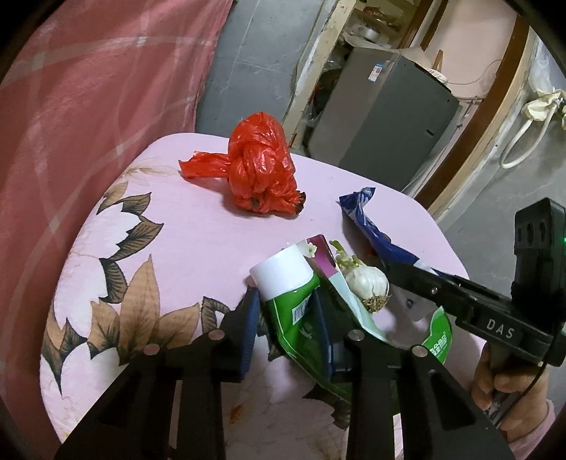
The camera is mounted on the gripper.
The grey fridge seen at (382,124) is how far from the pink flowered table seen at (198,247) (metres)? Answer: 1.006m
Compute the depth of the garlic bulb seen at (366,283) in camera coordinates. Answer in metres. Answer: 0.135m
farther from camera: the white cap seen at (283,272) than the pink flowered table seen at (198,247)? Answer: No
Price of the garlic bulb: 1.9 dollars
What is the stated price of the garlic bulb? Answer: The stated price of the garlic bulb is 1.9 dollars.
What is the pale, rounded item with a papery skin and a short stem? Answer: It is a bulb of garlic.
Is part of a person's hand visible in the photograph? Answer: Yes, at the right edge.
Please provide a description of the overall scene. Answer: A black gripper reaches over a pale pink surface decorated with brown and black leaves. A crumpled red plastic bag, a garlic bulb, a green item with a white top and a blue crumpled wrapper rest on it. A grey, box-shaped appliance stands in the background, and reddish fabric hangs on the left.
